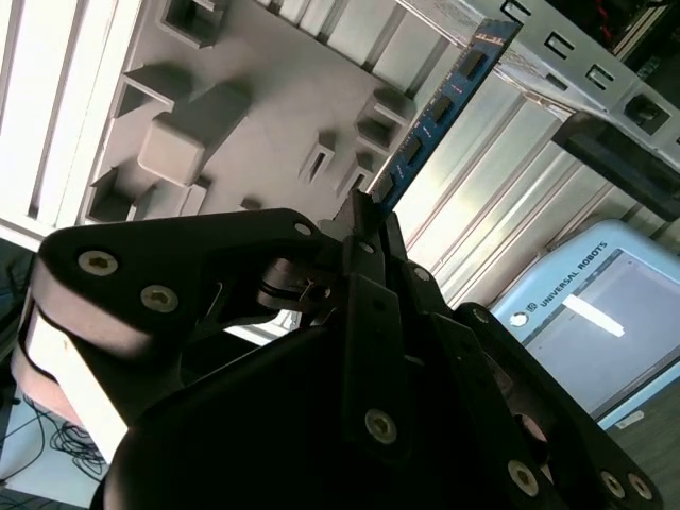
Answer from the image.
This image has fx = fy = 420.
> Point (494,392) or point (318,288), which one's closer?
point (494,392)
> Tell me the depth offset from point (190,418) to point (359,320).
2.7cm
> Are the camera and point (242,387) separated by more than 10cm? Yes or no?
no
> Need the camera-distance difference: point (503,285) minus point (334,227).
28.5cm
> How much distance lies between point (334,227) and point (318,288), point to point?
2.8cm
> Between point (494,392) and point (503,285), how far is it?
36.3cm
